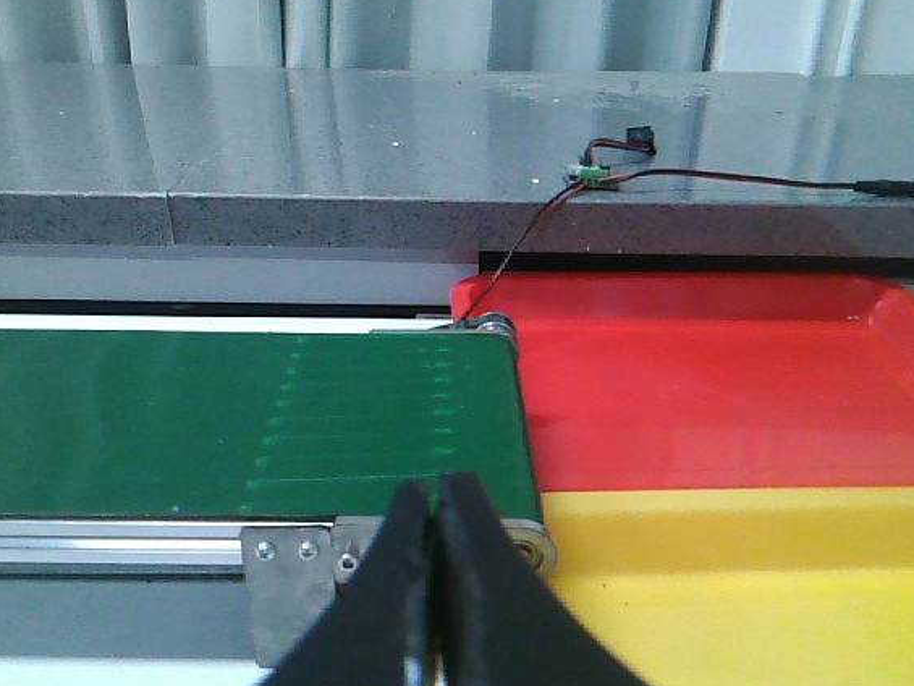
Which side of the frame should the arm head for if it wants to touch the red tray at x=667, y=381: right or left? right
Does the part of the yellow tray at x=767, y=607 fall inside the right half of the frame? yes
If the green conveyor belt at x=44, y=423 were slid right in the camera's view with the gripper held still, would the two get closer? yes
